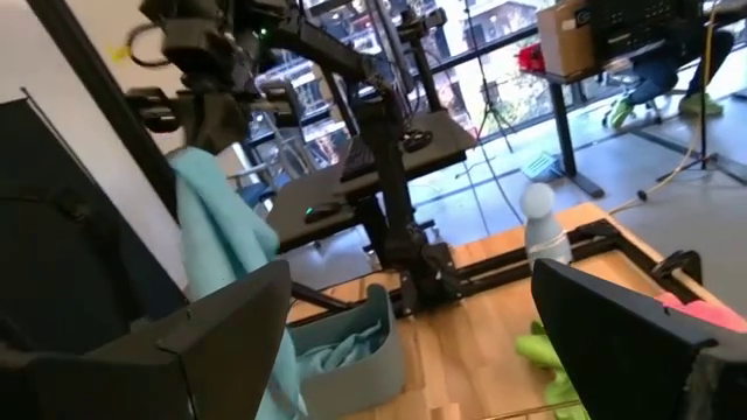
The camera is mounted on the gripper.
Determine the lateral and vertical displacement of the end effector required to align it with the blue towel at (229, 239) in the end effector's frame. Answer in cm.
You'd move 15.3 centimeters left and 9.5 centimeters down.
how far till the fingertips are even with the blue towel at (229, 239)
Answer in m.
Close to 0.225 meters.
